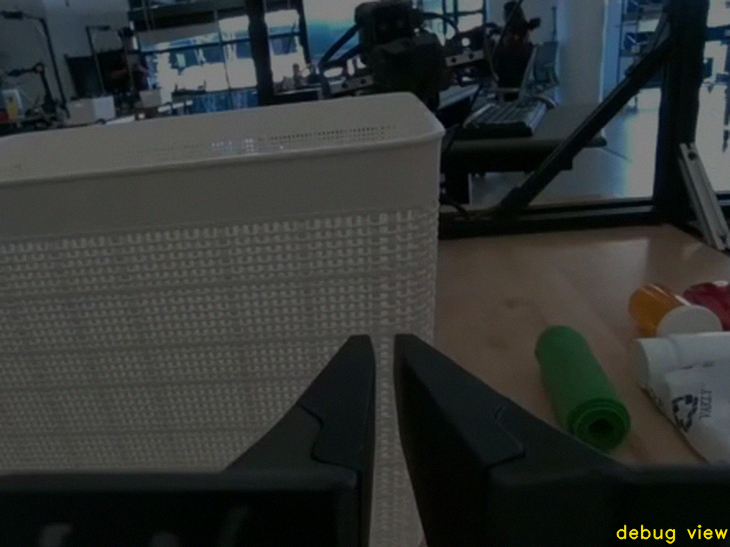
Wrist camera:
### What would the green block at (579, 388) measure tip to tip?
Approximately 103 mm.

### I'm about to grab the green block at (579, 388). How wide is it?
That'd be about 43 mm.

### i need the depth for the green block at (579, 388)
350 mm, roughly.

